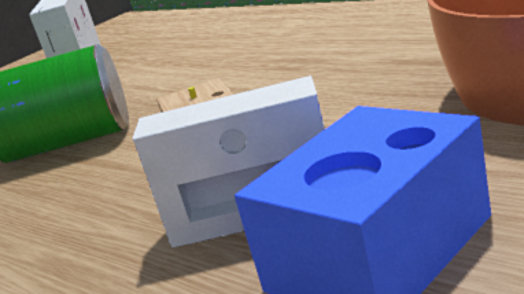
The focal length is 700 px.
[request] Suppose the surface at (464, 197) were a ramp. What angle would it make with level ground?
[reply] About 90 deg
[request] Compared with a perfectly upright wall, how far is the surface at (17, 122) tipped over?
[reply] About 5 deg
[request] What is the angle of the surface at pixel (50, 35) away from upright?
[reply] About 0 deg
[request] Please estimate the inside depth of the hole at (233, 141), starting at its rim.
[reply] About 0.3 centimeters
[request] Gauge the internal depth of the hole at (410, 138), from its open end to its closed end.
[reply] About 0.9 centimeters
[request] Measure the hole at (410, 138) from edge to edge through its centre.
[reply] About 2.3 centimeters
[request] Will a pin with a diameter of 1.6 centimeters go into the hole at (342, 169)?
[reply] Yes
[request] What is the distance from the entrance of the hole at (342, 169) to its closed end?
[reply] About 0.8 centimeters
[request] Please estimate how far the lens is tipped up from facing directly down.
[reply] About 67 deg
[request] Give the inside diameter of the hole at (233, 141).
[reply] About 1.4 centimeters
